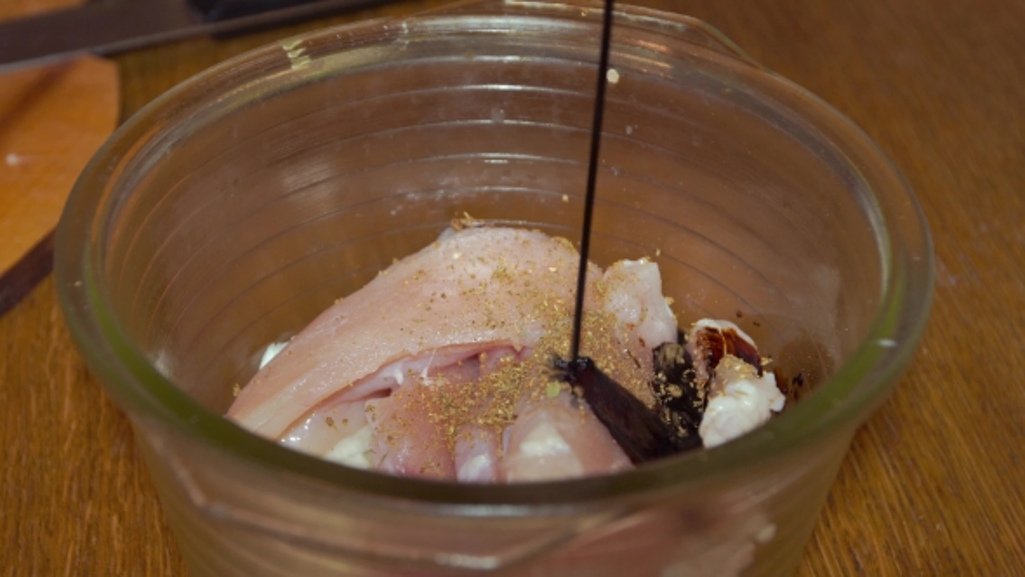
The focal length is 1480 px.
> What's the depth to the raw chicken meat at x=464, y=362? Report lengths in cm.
About 38.1cm.
